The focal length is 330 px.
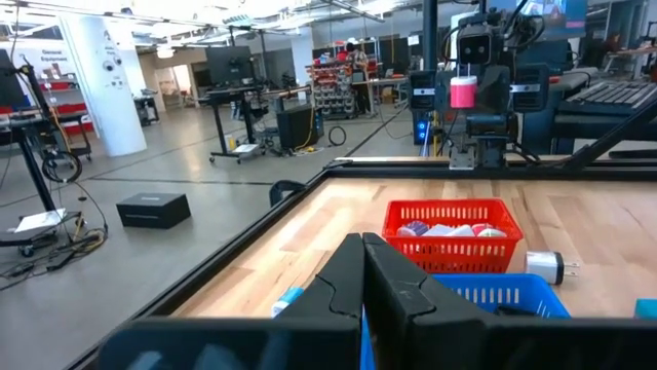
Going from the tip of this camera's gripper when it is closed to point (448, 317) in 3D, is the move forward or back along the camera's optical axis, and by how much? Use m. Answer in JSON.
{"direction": "back", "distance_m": 0.052}

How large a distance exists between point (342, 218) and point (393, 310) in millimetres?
510

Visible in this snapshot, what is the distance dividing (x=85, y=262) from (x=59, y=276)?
0.588ft

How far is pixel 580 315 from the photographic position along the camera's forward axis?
0.32 m

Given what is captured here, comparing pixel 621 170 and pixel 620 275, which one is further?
pixel 621 170

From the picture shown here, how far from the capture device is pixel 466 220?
0.45 m

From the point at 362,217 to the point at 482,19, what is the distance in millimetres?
362

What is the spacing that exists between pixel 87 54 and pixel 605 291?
586.2cm

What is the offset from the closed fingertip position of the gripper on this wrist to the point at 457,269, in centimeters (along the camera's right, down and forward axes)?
(12.9, 7.1, 25.8)

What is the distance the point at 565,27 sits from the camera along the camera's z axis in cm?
115.1

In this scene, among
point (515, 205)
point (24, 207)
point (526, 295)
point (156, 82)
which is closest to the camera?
point (526, 295)

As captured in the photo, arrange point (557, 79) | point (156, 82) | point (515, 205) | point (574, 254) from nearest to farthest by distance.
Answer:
point (574, 254) < point (515, 205) < point (557, 79) < point (156, 82)

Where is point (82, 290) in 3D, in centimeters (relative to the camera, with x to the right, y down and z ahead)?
(-152.1, 62.3, 201.0)

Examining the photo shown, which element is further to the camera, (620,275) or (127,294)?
(127,294)

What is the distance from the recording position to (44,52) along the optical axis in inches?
188.47

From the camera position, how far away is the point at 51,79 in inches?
191.21

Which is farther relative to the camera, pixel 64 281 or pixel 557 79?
pixel 64 281

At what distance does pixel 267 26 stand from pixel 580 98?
5067mm

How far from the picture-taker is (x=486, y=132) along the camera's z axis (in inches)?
25.74

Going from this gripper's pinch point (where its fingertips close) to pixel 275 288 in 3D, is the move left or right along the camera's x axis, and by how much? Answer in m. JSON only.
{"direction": "left", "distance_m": 0.080}

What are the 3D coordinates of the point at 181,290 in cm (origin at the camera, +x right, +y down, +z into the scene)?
(-18.5, 12.5, 40.7)

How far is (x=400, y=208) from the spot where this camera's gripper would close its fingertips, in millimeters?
360

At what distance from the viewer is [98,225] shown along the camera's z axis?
293.6 centimetres

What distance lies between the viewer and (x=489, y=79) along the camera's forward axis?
1.454 feet

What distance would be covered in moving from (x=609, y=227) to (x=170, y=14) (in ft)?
19.72

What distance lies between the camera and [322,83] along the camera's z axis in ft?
17.21

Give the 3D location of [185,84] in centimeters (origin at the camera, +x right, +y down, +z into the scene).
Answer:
(-248.2, -175.3, 561.6)
